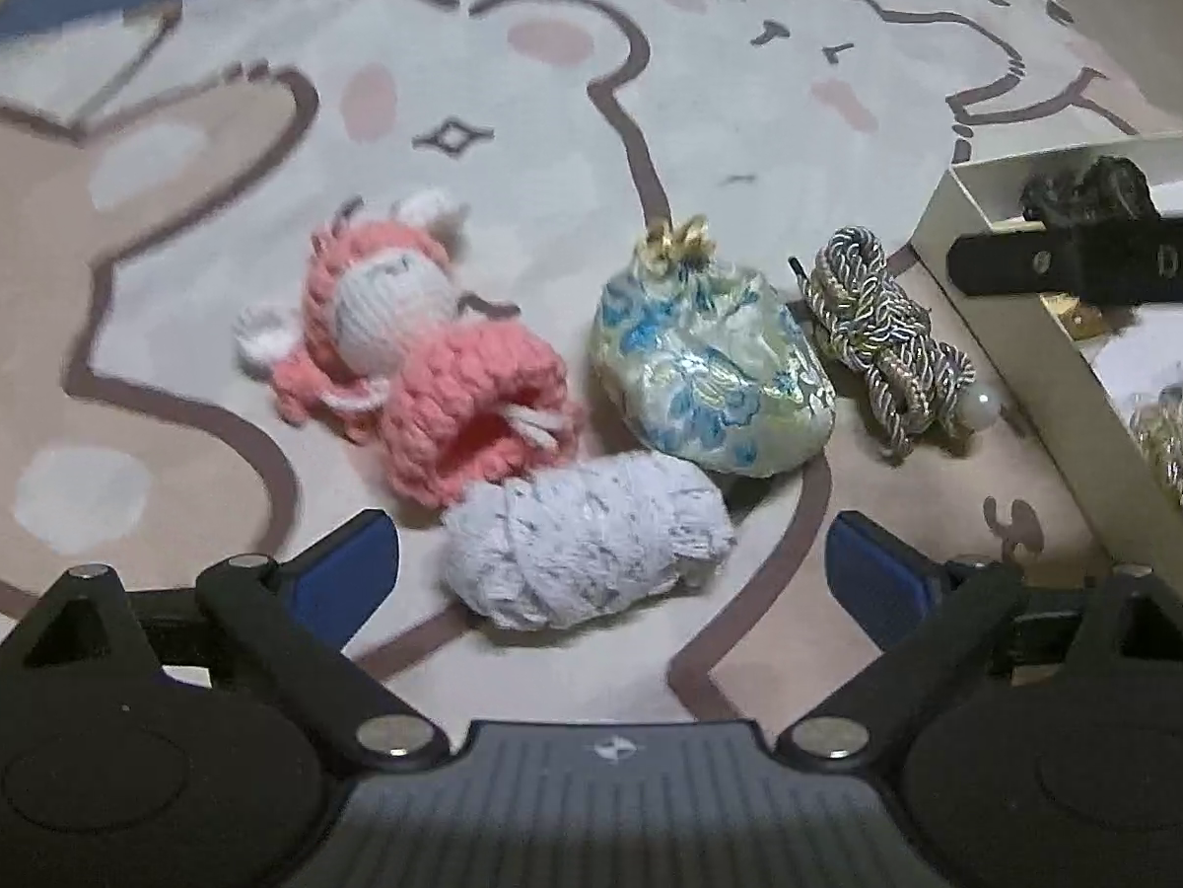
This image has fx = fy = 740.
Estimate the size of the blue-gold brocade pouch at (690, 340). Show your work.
Real size ≈ 9.1 cm
Edge pixels: (634, 255), (778, 473)
Apparent size = √((778 − 634)² + (473 − 255)²) = 261 px
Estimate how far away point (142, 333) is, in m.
0.249
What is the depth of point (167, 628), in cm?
8.1
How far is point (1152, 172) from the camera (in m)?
0.389
